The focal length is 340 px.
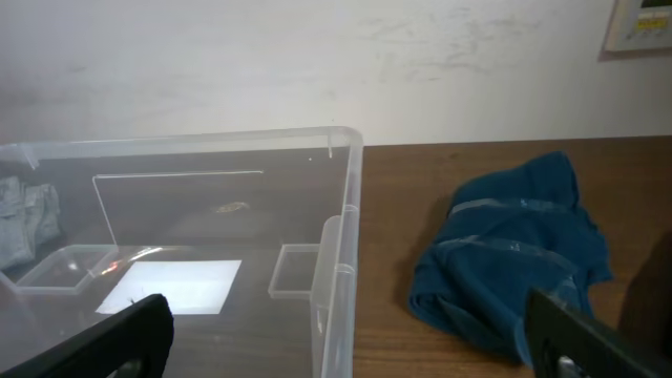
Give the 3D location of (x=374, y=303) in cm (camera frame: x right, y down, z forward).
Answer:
(3.7, 10.5, 30.8)

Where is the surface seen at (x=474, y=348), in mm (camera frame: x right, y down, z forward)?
(109, 124, 263)

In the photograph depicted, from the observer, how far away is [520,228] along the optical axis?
11.57 inches

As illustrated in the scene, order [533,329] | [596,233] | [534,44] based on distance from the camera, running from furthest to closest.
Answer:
[534,44]
[596,233]
[533,329]

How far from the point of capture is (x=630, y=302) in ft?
0.937

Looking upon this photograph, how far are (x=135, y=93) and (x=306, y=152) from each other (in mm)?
458

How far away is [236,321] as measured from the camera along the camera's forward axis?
29.9 centimetres

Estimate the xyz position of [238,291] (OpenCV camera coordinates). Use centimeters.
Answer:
(-9.1, 10.0, 32.9)

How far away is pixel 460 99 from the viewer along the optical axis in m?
0.563

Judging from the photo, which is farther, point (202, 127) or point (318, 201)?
point (202, 127)

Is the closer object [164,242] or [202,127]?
[164,242]

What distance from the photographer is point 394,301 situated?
0.309 m

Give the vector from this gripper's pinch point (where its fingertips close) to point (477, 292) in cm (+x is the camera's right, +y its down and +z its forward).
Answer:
(10.3, 4.0, 14.8)

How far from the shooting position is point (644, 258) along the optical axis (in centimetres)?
32.8

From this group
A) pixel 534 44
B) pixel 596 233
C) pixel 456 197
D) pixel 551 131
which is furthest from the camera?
pixel 551 131

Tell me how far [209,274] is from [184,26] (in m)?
0.419

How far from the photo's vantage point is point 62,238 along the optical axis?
0.410m

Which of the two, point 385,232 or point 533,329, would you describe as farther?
point 385,232

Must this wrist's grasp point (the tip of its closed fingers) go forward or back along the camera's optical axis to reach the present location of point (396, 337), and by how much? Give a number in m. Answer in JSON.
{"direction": "forward", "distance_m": 0.182}

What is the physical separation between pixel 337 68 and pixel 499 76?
258 millimetres

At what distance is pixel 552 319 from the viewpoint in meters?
0.074

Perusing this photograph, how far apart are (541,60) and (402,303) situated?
0.451 m

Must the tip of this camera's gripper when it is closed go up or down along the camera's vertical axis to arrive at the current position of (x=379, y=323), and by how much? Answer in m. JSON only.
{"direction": "down", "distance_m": 0.081}

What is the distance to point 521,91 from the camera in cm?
54.7

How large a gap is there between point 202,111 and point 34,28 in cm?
30.5

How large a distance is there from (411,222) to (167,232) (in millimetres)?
285

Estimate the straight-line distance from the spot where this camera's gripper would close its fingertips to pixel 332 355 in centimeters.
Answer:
4.9
